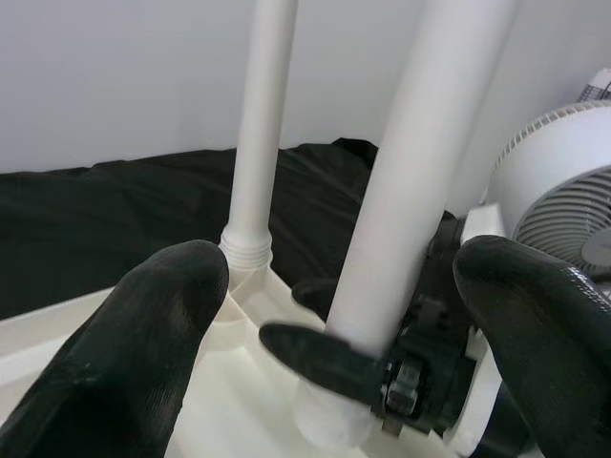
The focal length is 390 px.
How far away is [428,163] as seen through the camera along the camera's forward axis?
150 millimetres

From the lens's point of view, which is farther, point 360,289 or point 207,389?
point 207,389

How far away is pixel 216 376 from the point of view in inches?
11.74

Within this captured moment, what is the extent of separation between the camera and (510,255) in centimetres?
8.3

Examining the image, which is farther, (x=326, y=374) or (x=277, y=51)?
(x=277, y=51)

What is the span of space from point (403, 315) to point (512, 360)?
0.095 metres

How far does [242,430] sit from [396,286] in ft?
0.572

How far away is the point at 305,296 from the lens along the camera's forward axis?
24.7 cm

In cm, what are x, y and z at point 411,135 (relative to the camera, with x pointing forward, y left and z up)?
(14.9, -4.0, 3.5)

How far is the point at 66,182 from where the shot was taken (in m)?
0.491

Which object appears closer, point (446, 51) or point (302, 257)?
point (446, 51)

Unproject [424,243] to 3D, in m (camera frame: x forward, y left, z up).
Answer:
(0.162, -0.048, -0.007)

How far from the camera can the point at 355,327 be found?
17.4 cm

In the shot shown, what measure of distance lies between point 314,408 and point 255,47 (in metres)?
0.243

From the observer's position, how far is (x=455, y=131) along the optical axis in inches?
5.77

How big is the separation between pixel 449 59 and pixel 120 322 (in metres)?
0.132

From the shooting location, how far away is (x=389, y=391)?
0.538 feet
